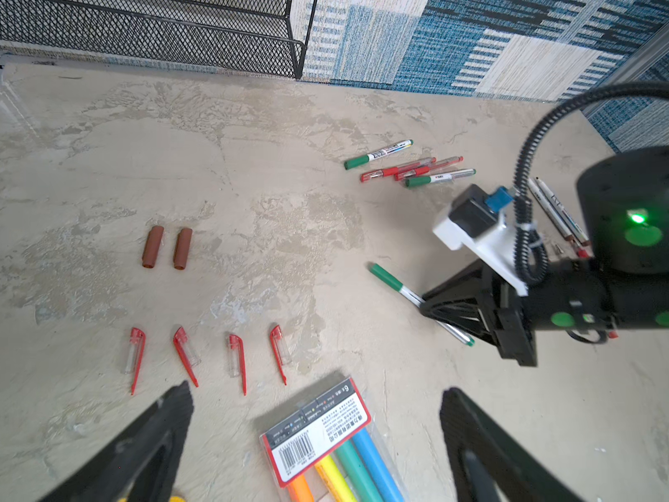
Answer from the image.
Question: Taking depth into account, what's the distance between the surface at (x=628, y=347) and the surface at (x=211, y=236)?
Answer: 57.1 centimeters

Question: please estimate depth for the surface at (x=628, y=347)
Answer: 42.1 centimeters

Question: Give me the range from the camera to the surface at (x=252, y=214).
Answer: 33.7 centimeters

Question: depth from camera for the surface at (x=284, y=396)
Answer: 26.5 centimeters

